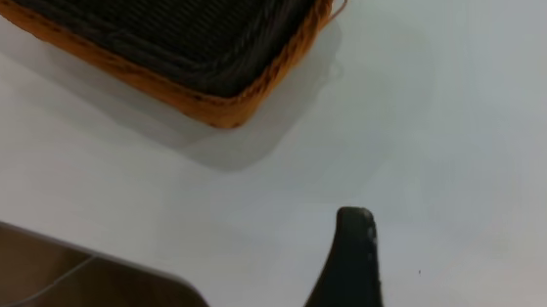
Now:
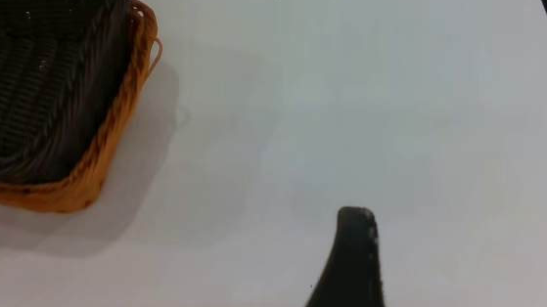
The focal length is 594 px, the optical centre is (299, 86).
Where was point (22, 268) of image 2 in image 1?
[165, 163]
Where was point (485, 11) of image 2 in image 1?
out of view
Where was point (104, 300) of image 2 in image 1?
[229, 216]
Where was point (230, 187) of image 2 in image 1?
[366, 151]
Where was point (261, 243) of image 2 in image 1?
[384, 215]
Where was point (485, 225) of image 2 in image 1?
out of view
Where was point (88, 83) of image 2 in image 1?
[281, 16]
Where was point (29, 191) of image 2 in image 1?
[200, 98]
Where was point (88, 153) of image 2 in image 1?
[259, 80]
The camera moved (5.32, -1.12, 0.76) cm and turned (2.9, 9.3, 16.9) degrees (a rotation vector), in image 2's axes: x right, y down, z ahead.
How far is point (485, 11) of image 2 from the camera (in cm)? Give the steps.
In image 1: out of view, so can't triangulate
Estimated depth ≈ 63.4 cm
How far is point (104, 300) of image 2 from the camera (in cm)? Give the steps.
In image 1: (229, 216)
Lens distortion: small
Corrected for the turn = (229, 216) rotated by (-2.9, -9.3, -16.9) degrees = (176, 282)
Shift in x = 176 − 104 = 72 px
Pixels from centre = 176 − 299 = -123 px
Depth = (focal length × move right − pixels from centre × move ahead) ÷ shift = (594 × 5.32 − (-123) × 0.76) ÷ 72 = (3160.08 − (-93.48)) ÷ 72 = 3253.56 ÷ 72 = 45.2 cm
